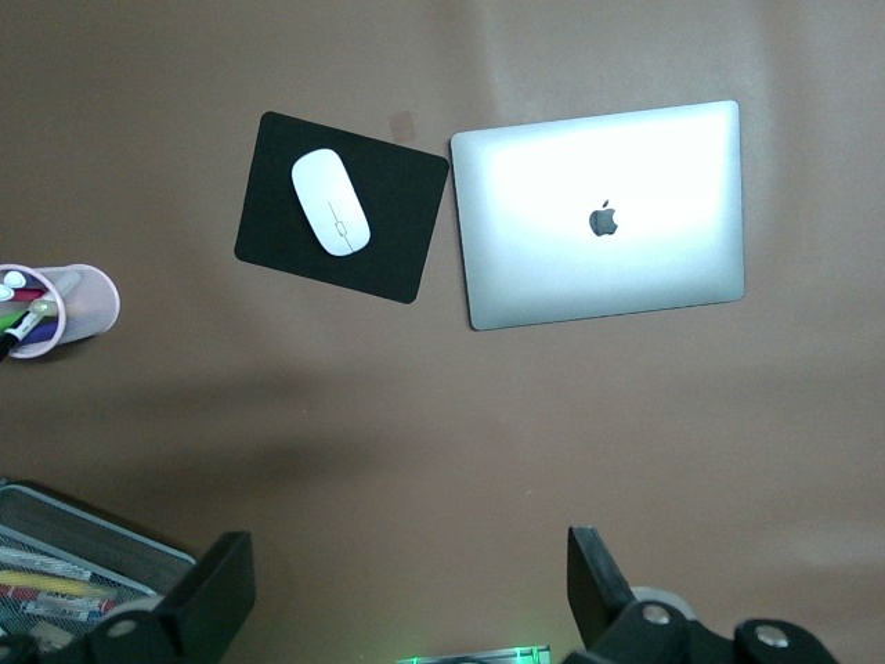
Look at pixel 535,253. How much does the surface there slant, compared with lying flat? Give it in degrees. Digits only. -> 0
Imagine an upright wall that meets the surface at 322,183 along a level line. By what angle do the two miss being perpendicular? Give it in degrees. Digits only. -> 9
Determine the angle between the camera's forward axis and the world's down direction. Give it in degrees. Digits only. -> 9
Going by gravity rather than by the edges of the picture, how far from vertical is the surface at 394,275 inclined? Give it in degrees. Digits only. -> 90
